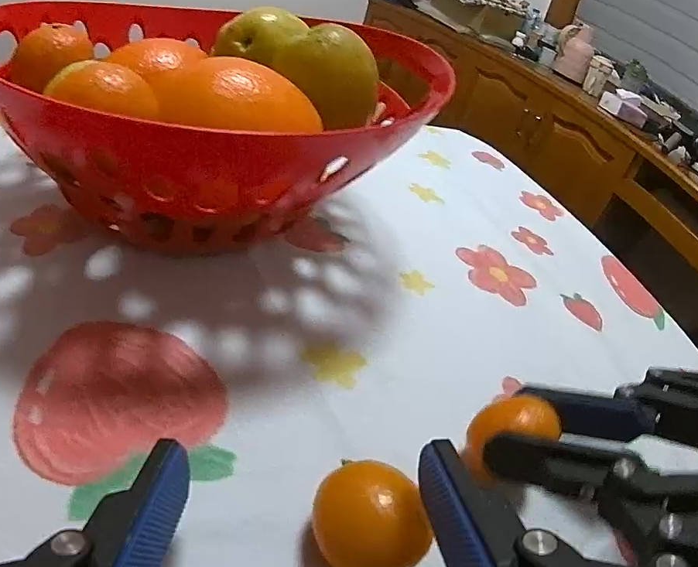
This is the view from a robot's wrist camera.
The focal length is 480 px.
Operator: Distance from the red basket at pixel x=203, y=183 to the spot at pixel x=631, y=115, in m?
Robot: 1.588 m
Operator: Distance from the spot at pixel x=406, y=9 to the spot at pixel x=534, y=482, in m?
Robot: 2.196 m
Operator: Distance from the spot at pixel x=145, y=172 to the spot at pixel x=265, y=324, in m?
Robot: 0.086 m
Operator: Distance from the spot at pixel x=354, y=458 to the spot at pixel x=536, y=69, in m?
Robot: 1.729 m
